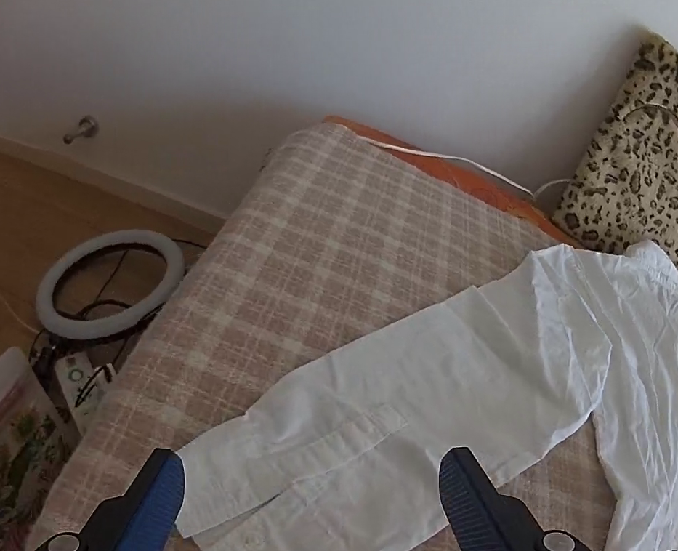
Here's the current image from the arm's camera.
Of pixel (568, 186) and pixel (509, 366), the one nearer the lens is pixel (509, 366).
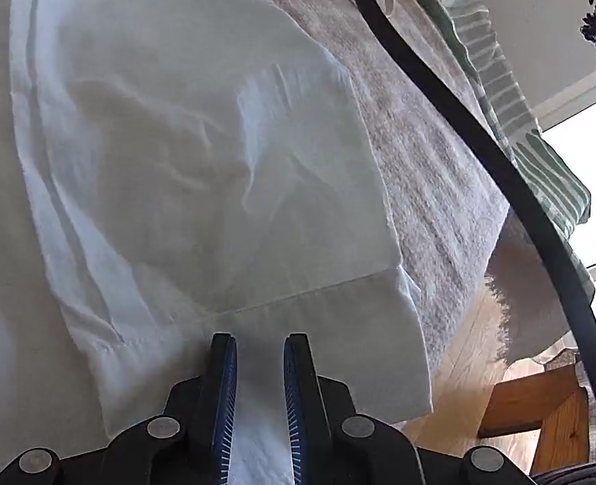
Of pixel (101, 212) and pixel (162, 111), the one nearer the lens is pixel (101, 212).
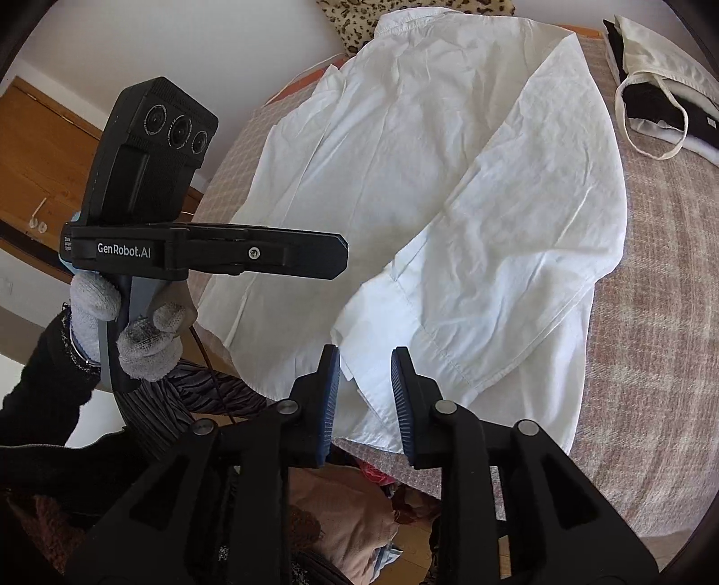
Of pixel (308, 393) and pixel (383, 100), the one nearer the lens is pixel (308, 393).
